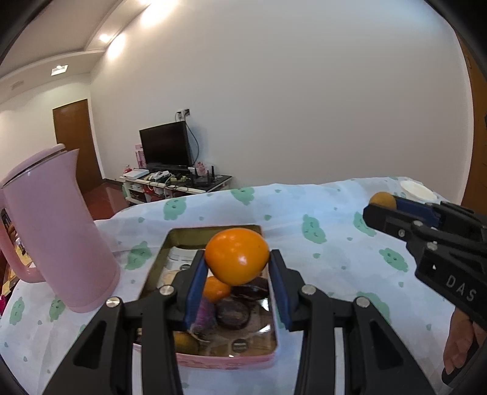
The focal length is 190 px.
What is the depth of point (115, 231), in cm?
30.5
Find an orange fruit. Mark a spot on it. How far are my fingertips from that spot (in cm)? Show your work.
Where the fingertips would meet: at (238, 256), depth ≈ 13.1 cm
Orange fruit: at (237, 252), depth ≈ 10.1 cm
Ahead = object depth - fingertip depth = 10.1 - 13.1 = -3.0 cm
Right of the fingertips ≈ 0.0 cm
Down from the fingertips ≈ -1.0 cm
Total distance = √(ahead² + right² + down²) = √((-3.0)² + 0.0² + (-1.0)²) = 3.2 cm
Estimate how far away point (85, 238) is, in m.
0.19
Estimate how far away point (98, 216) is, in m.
2.14
